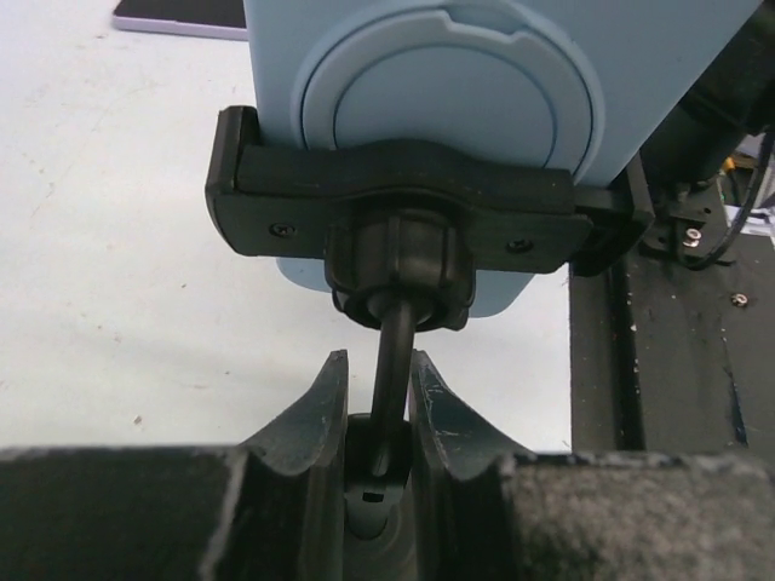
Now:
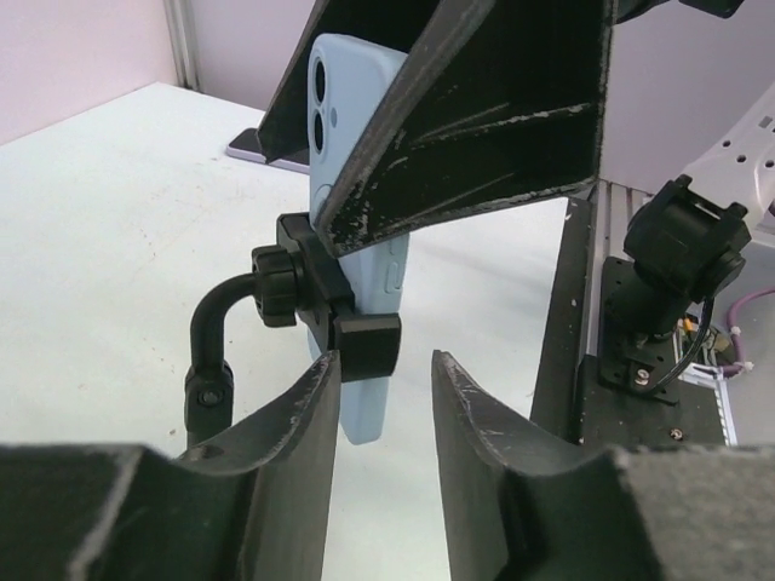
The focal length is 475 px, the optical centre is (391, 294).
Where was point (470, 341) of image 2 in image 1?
hidden
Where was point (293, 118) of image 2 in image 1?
moved
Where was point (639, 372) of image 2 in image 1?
[689, 232]
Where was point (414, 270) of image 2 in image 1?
hidden
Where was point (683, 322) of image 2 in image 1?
[727, 161]
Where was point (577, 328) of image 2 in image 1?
hidden
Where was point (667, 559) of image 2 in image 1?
on the gripper
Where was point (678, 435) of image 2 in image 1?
[742, 300]
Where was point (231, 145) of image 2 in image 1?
[118, 13]
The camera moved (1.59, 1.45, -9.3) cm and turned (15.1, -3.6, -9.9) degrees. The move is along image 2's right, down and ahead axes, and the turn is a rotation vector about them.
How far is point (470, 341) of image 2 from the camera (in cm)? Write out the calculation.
Same point in image 1: hidden, so can't triangulate
Depth by eye ≈ 45.1 cm
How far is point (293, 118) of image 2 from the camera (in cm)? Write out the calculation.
Same point in image 1: it moved, so can't triangulate
Depth by eye ≈ 18.9 cm
